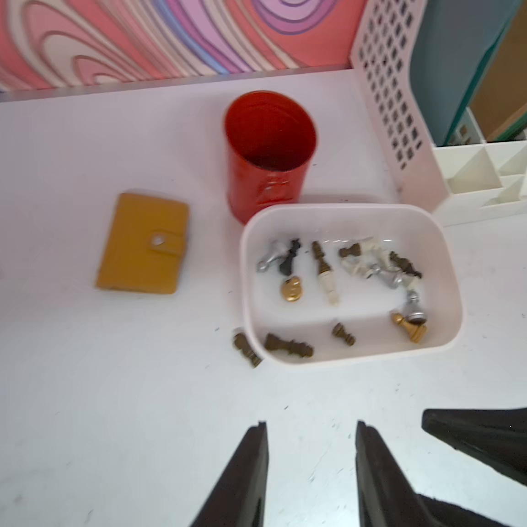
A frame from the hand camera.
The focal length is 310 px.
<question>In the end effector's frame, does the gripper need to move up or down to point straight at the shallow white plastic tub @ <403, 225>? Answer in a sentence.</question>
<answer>In the tool frame, pointing straight at the shallow white plastic tub @ <403, 225> requires the gripper to move down.</answer>
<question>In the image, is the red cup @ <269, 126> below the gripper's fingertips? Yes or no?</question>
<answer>No.</answer>
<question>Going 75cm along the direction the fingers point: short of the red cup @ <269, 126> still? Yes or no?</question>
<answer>No.</answer>
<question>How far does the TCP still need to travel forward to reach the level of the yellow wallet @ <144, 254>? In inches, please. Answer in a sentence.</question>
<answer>Depth-wise, along the approach, the yellow wallet @ <144, 254> lies in front of the fingers by 9.6in.</answer>
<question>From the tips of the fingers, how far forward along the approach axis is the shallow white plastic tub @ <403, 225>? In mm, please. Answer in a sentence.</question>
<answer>Counting only the direction the gripper points, the shallow white plastic tub @ <403, 225> is ahead of the jaw tips by 321mm.</answer>
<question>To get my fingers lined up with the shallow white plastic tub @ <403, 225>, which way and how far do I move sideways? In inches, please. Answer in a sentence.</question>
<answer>Measured sideways from the fingers, the position of the shallow white plastic tub @ <403, 225> is 4.9in right.</answer>
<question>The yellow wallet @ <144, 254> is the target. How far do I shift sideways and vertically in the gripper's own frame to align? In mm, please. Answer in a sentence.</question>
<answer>To center the yellow wallet @ <144, 254> on the tool axis, the gripper moves 179mm left and 49mm down.</answer>
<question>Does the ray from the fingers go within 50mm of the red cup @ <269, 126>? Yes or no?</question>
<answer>No.</answer>
